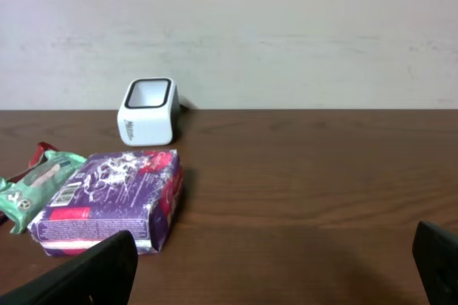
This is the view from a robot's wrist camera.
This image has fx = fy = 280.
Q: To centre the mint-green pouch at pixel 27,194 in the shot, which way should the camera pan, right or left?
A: left
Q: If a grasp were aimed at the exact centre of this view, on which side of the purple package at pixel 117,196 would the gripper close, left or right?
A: right
